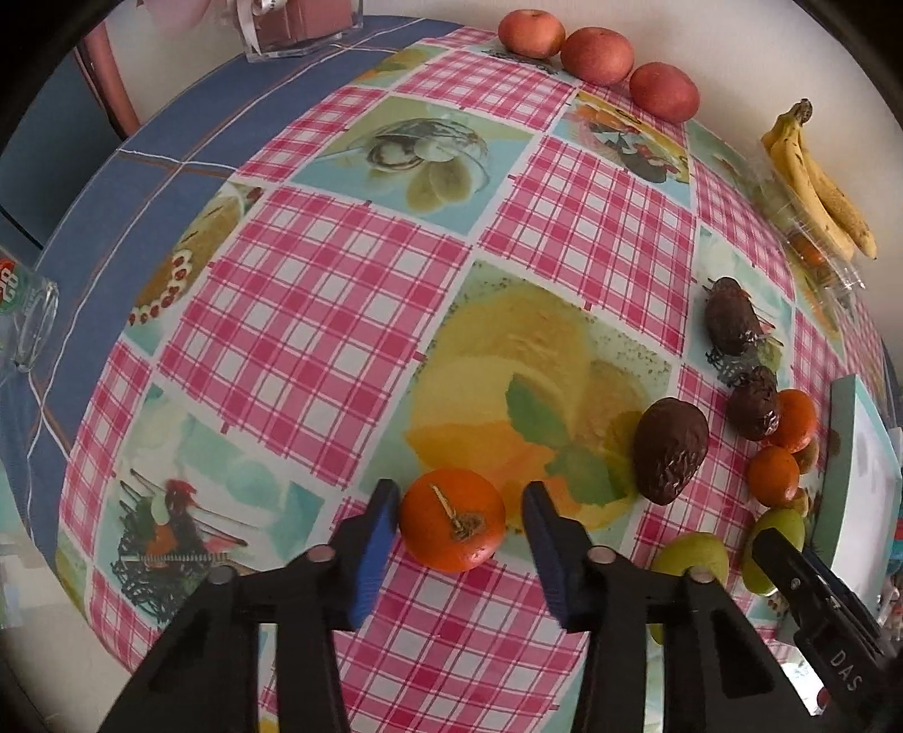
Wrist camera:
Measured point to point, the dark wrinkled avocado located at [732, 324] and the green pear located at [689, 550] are eleven centimetres apart.
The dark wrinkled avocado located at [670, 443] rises three centimetres from the table.
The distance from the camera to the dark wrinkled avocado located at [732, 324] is thirteen centimetres.
